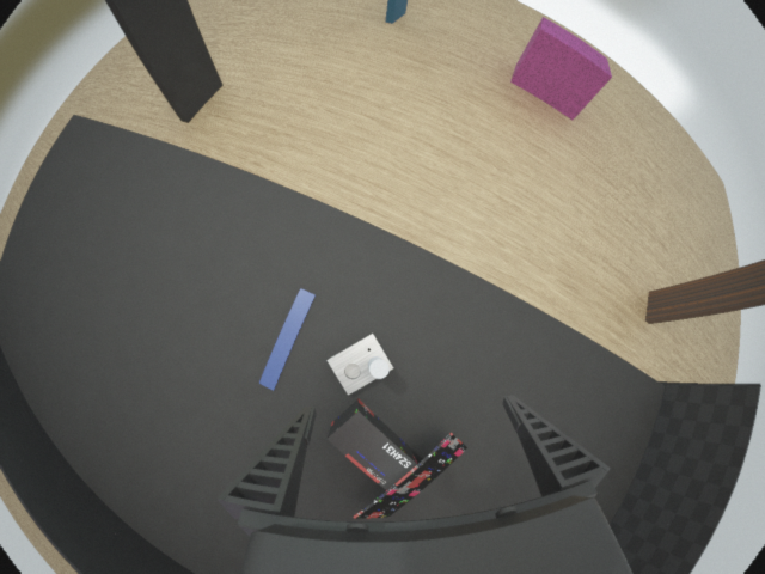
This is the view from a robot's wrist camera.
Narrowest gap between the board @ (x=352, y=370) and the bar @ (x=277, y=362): 5 centimetres
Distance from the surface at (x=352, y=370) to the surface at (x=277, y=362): 10 centimetres
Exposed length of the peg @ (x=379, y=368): 6 centimetres
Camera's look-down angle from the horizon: 78°
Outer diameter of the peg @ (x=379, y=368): 2 centimetres
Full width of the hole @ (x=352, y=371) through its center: 2 centimetres
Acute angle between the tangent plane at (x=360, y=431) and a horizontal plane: 0°
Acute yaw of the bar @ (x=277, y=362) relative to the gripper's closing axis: 65°
